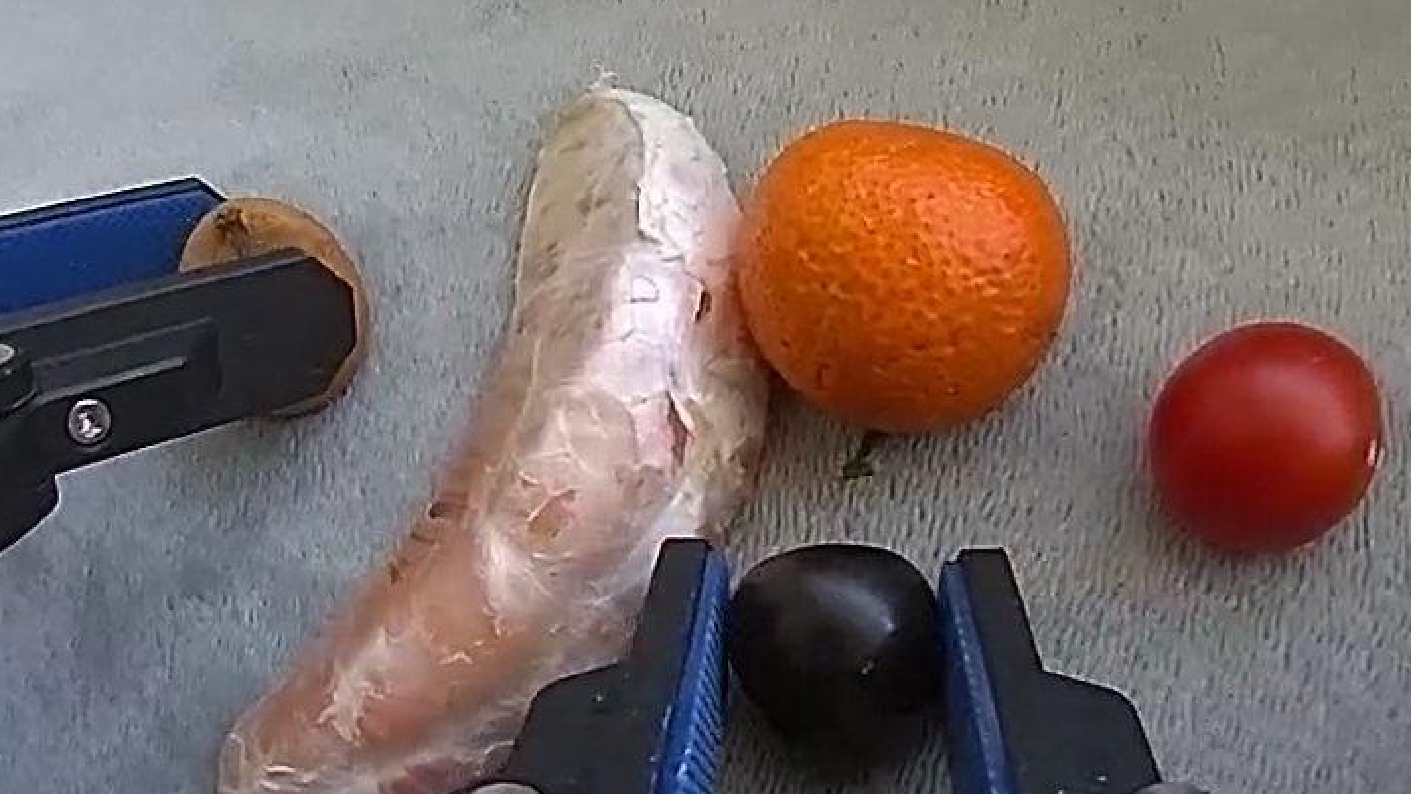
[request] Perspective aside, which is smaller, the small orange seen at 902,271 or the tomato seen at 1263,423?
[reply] the tomato
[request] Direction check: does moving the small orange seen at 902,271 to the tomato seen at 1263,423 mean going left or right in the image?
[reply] right
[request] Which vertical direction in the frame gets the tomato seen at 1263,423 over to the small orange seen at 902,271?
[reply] up
